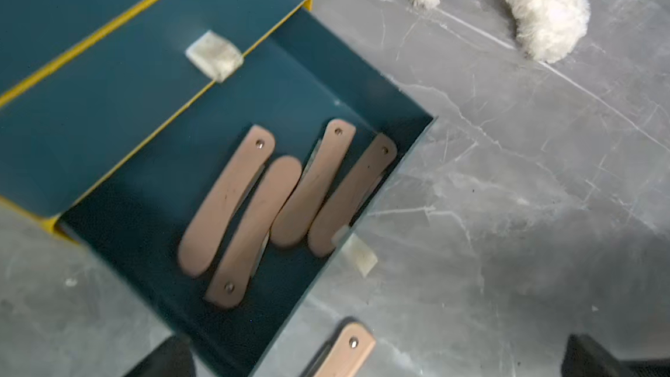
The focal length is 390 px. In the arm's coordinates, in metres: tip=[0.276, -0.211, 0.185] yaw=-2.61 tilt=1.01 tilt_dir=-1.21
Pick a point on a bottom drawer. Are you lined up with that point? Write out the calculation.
Bottom drawer: pixel (301, 83)
Going straight down, the gripper lands at: (311, 365)
Offset right in the image: about -0.027 m
Offset up in the image: about 0.190 m
Image right, in the arm's axes = (cos(yaw), sin(yaw)) = (cos(-2.61), sin(-2.61)) = (-0.862, -0.507)
Image up, in the arm's axes = (-sin(yaw), cos(yaw)) = (0.507, -0.862)
Move = offset right * image right + offset up * image up = -0.027 * (-0.862, -0.507) + 0.190 * (0.507, -0.862) = (0.120, -0.150) m
Goal = tip + move = (0.276, -0.211) + (0.120, -0.150) = (0.396, -0.361) m
Length of the move = sqrt(0.120^2 + (-0.150)^2) = 0.192 m
Lined up (within 0.02 m)? 0.192 >= 0.02, so no
